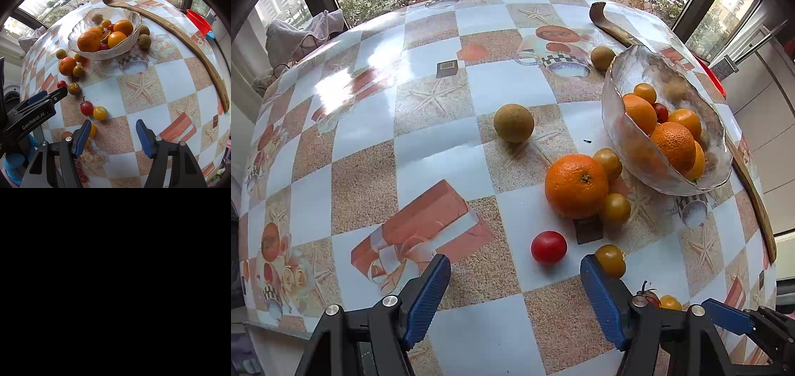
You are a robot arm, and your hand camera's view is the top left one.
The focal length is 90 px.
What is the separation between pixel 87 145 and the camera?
0.14 metres

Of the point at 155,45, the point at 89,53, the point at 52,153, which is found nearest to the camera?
the point at 52,153

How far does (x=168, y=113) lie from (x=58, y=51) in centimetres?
25.8

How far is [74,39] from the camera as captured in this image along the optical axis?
0.408ft

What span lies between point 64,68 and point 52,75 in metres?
0.08

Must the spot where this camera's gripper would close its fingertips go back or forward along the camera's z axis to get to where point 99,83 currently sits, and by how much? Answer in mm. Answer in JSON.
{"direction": "forward", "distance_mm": 19}

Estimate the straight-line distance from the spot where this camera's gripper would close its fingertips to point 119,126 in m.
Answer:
0.01

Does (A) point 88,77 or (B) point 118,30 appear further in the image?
(A) point 88,77

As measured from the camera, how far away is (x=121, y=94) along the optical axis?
5.40 inches

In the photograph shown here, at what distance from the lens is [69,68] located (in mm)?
143

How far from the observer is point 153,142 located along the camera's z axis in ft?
0.21

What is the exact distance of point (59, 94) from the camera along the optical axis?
129 millimetres

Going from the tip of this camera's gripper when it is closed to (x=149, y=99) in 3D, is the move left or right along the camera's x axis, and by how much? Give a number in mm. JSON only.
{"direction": "right", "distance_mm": 54}

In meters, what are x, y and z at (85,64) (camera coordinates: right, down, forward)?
(-0.054, -0.066, 0.159)

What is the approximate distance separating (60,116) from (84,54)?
0.456 ft

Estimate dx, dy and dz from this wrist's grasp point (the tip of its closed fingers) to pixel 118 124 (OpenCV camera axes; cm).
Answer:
(0.8, 0.3, 0.5)

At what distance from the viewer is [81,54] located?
0.378ft

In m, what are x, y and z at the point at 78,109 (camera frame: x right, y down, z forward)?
(-0.065, 0.020, 0.156)

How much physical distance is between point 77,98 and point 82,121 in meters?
0.04

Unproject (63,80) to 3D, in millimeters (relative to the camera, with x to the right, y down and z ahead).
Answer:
(-112, -41, 173)

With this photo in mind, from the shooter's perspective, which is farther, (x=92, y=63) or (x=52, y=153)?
(x=92, y=63)

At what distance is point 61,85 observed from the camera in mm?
154

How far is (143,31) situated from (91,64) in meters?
0.12

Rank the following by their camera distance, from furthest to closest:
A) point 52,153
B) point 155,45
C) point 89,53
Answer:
point 155,45 > point 89,53 > point 52,153

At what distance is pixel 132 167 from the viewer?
0.396 feet

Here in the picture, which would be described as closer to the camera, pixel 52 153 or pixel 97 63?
pixel 52 153
